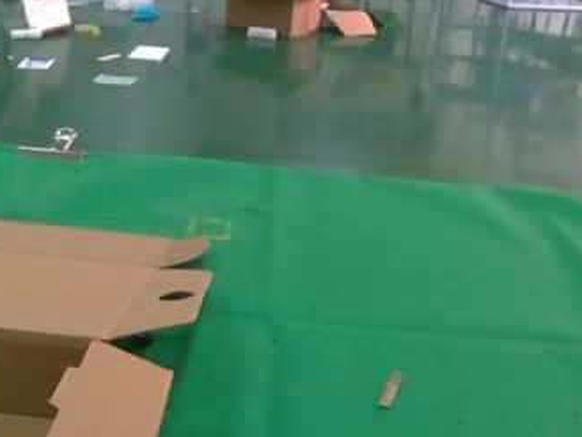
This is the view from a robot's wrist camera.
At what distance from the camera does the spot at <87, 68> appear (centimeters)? 334 cm
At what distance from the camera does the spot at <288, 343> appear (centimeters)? 49 cm
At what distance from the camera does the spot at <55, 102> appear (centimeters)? 295 cm
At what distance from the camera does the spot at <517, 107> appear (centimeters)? 333 cm
